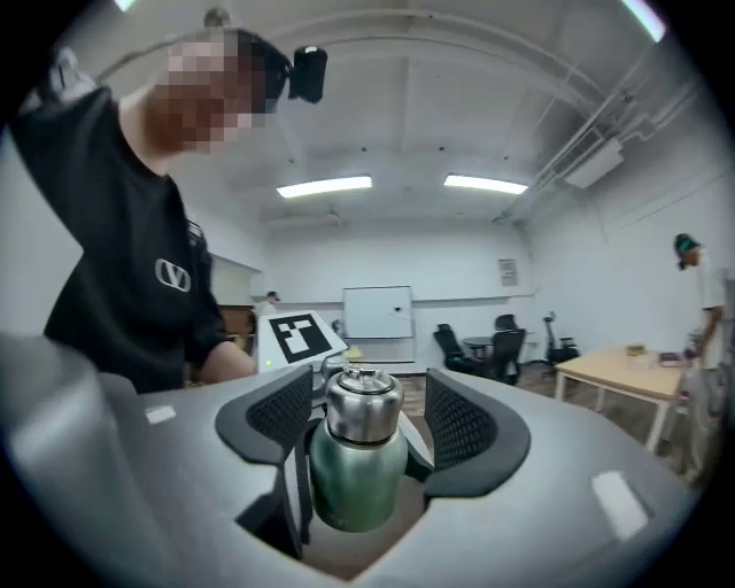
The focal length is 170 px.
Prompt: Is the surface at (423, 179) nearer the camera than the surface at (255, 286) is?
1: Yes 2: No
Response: 1

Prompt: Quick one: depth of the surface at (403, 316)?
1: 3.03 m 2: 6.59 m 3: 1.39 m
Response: 1

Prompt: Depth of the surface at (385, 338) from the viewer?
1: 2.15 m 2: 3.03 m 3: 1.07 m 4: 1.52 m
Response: 2

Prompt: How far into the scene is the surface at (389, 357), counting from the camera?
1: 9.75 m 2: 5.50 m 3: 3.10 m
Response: 3

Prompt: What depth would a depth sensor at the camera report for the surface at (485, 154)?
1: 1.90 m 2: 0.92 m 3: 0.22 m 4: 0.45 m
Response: 1

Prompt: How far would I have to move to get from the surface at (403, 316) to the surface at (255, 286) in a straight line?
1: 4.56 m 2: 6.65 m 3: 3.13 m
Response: 3

